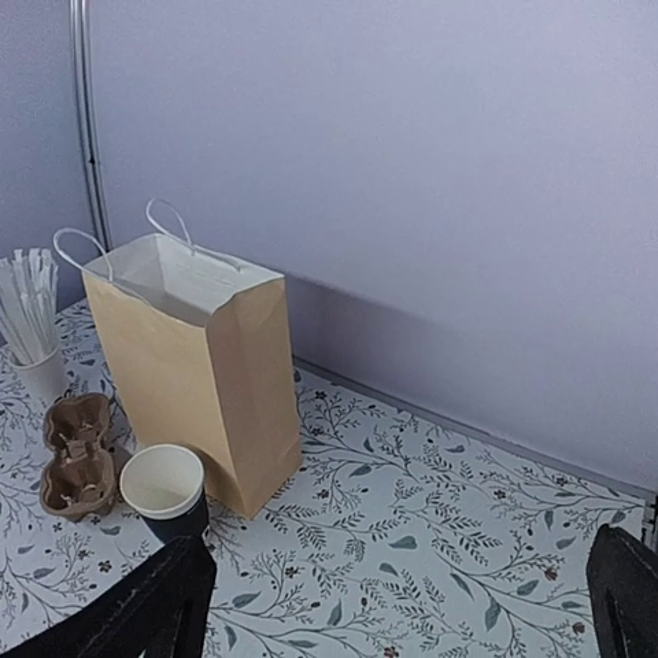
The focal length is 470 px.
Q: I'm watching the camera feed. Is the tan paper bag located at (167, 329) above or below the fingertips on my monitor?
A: above
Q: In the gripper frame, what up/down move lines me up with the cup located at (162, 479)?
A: 248 millimetres down
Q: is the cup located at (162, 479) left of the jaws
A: yes
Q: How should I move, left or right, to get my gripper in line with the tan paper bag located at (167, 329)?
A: left
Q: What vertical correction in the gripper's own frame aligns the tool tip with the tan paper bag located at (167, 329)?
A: 74 millimetres down
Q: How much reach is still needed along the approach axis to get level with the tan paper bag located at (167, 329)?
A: 275 millimetres
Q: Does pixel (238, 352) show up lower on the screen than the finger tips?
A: no
